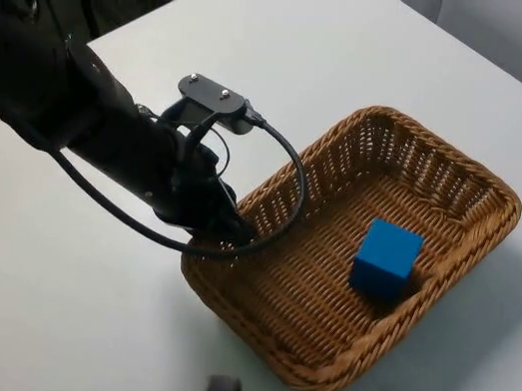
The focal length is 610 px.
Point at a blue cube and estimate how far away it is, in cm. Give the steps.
Pixel: (387, 258)
Edge pixels: (371, 296), (400, 226)
Size in pixels = sqrt((400 - 371)**2 + (296 - 226)**2) = 76 px
True size ~ 7.4 cm
Distance = focal length * true size / size in pixels = 610 * 7.4 / 76 = 59.4 cm
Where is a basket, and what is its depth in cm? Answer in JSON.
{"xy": [299, 299], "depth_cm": 60.5}
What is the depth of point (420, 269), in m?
0.616
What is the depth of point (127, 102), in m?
0.409
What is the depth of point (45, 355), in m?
0.600
